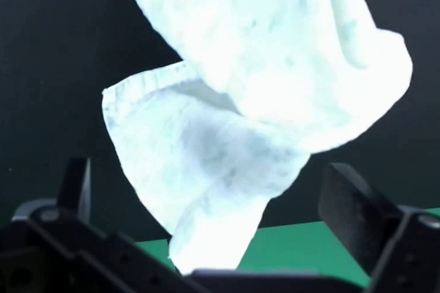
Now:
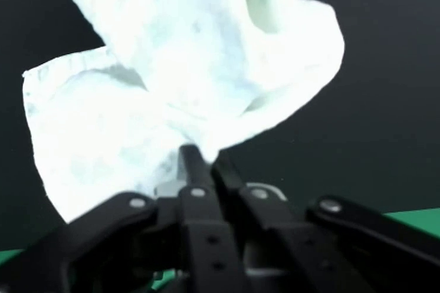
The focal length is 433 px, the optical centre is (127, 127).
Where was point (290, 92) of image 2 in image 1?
[367, 111]
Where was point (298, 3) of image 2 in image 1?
[373, 32]
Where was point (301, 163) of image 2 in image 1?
[347, 162]
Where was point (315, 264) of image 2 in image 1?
on the gripper
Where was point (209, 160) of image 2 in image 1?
[300, 165]
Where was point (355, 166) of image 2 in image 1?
[400, 164]
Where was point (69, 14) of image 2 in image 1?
[136, 35]
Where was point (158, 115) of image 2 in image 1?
[248, 131]
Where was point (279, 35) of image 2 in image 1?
[358, 65]
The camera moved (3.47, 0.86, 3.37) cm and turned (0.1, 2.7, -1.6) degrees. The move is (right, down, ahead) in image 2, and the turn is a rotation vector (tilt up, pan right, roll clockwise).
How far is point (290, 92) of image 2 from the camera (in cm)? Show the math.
In image 1: (367, 111)
Lens distortion: small
Corrected for the turn = (367, 111) rotated by (-0.1, -2.7, 1.6) degrees = (341, 118)
Parallax in x = 341 - 290 = 51 px
Pixels from centre = 341 - 127 = 214 px
Depth = (focal length · move right - pixels from centre · move ahead) / parallax = (433 · 3.47 - 214 · 3.37) / 51 = (1502.51 - 721.18) / 51 = 781.33 / 51 = 15.3 cm
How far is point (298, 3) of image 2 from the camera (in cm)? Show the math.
In image 1: (373, 32)
Lens distortion: small
Corrected for the turn = (373, 32) rotated by (-0.1, -2.7, 1.6) degrees = (349, 42)
Parallax in x = 349 - 298 = 51 px
Pixels from centre = 349 - 127 = 222 px
Depth = (focal length · move right - pixels from centre · move ahead) / parallax = (433 · 3.47 - 222 · 3.37) / 51 = (1502.51 - 748.14) / 51 = 754.37 / 51 = 14.8 cm
